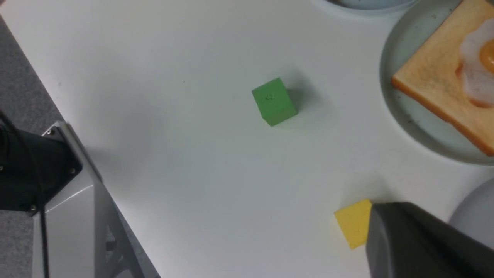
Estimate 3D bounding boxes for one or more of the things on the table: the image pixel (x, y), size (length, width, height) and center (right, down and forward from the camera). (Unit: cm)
green block: [274, 104], [4.0, 3.4, 3.5], [3.3, -3.8, 38.8] cm

